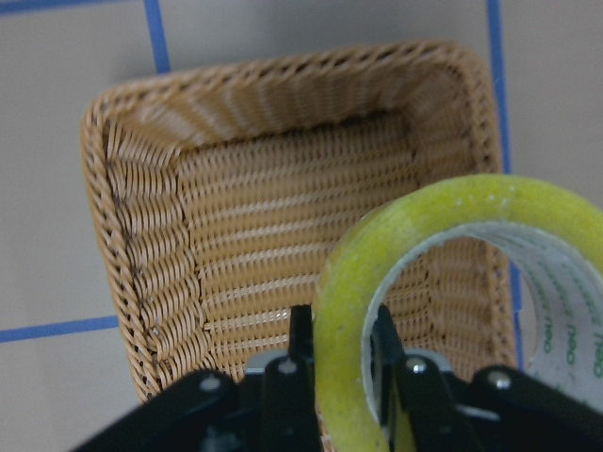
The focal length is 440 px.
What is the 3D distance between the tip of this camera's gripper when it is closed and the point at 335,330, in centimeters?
2.6

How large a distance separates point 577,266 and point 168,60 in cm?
28.5

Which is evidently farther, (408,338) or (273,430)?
(408,338)

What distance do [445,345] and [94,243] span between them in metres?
0.273

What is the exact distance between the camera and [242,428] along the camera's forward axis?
0.104 m

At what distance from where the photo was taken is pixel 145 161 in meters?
0.295

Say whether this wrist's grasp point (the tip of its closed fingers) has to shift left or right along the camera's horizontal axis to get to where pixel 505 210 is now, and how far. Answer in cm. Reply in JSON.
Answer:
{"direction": "right", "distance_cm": 4.8}

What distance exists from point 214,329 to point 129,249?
10.0cm

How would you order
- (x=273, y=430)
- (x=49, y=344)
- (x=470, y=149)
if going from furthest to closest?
(x=49, y=344) → (x=470, y=149) → (x=273, y=430)

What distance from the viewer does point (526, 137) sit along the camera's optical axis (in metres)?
0.335

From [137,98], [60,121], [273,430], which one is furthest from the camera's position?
[60,121]

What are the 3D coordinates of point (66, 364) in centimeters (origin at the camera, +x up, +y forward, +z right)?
(-11.1, 34.8, -19.2)

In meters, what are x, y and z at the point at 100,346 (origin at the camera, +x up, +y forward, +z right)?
(-0.096, 0.348, -0.165)

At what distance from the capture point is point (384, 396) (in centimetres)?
12.1

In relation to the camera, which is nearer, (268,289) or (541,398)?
(541,398)

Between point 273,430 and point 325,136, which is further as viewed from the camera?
point 325,136

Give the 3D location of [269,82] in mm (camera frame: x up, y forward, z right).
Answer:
(78, 242, -22)

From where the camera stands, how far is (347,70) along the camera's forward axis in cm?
24.2

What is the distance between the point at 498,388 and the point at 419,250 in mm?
47

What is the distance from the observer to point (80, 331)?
345mm

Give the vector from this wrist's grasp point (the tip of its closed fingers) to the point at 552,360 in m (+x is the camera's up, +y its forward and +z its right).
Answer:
(-0.016, 0.019, 0.087)

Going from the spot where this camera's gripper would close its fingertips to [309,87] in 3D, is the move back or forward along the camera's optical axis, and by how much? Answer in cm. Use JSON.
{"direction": "forward", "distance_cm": 9.5}

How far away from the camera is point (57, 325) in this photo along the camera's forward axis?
0.343m

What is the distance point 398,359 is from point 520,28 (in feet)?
0.992

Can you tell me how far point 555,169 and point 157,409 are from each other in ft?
1.122

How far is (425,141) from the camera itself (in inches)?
12.09

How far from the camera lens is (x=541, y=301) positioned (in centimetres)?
18.4
